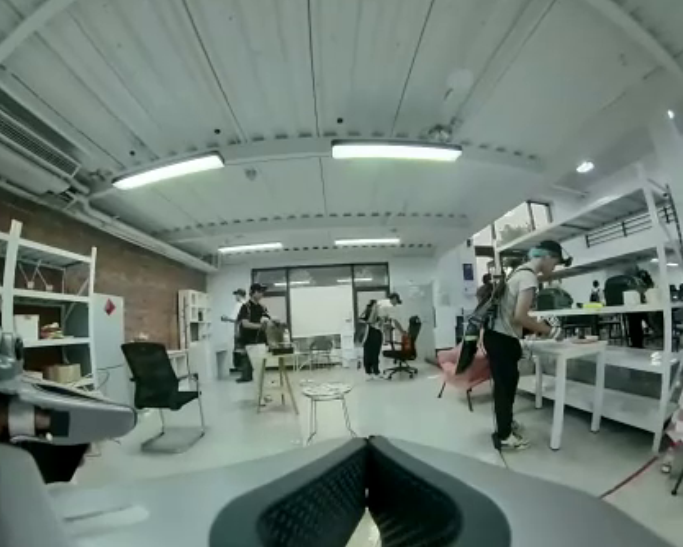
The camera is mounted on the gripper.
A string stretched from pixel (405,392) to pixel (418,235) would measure 3.0 m.
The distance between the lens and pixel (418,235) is 4.7 m.
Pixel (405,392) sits 2.9 m from the camera.
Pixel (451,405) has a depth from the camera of 2.3 m.
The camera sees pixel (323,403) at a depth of 2.8 m.
